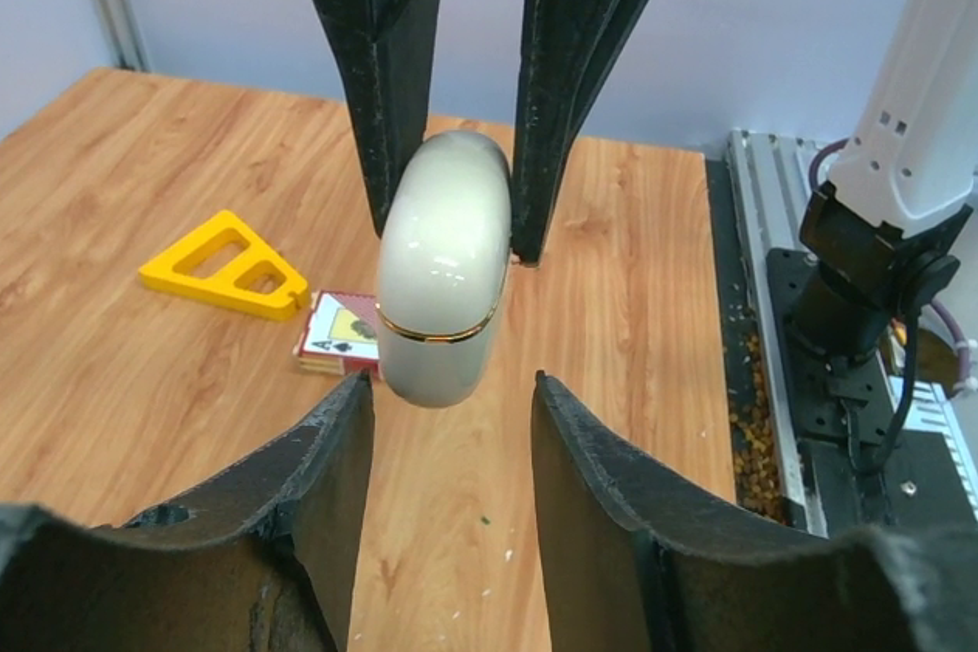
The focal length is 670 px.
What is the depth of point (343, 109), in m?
0.74
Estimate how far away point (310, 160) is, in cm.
67.2
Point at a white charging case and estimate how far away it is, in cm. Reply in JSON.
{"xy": [445, 243], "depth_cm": 11.2}
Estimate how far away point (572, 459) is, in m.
0.10
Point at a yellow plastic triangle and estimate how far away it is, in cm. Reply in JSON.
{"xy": [222, 290], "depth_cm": 51.8}
